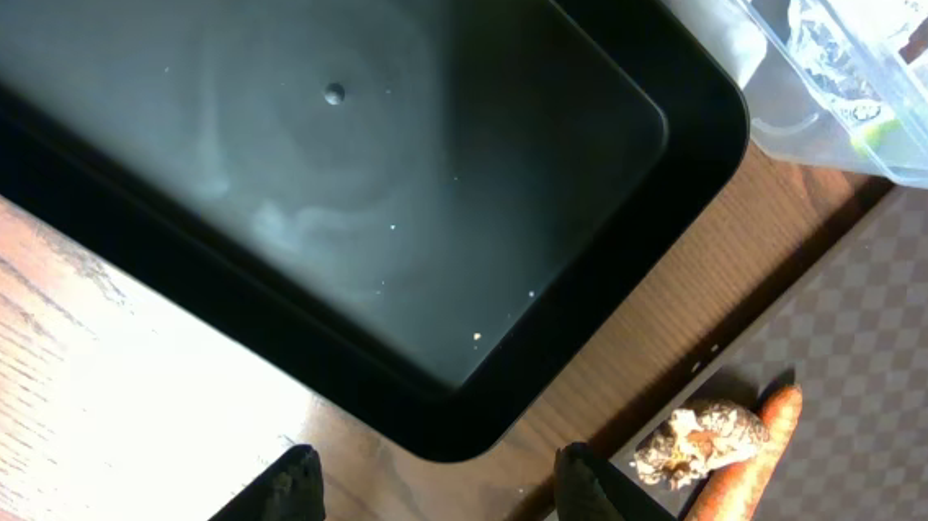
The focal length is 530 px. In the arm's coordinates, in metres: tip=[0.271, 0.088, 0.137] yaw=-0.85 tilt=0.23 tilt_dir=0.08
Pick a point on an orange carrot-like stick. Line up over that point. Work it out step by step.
Orange carrot-like stick: pixel (721, 513)
Spot straight below the gripper: (391, 271)
Gap right in the image ≈ 0.168 m
Gap up in the image ≈ -0.129 m
Image right, in the arm's axes = (cos(yaw), sin(yaw)) = (cos(-0.85), sin(-0.85)) = (0.660, -0.751)
Image up, in the arm's axes = (-sin(yaw), cos(yaw)) = (0.751, 0.660)
Move = gap right * image right + gap up * image up = 0.168 * (0.660, -0.751) + (-0.129) * (0.751, 0.660) = (0.014, -0.211) m
New position = tip + move = (0.271, 0.088) + (0.014, -0.211) = (0.285, -0.123) m
Length of the move = sqrt(0.014^2 + (-0.211)^2) = 0.211 m
Already lined up (within 0.02 m)? 0.211 >= 0.02, so no
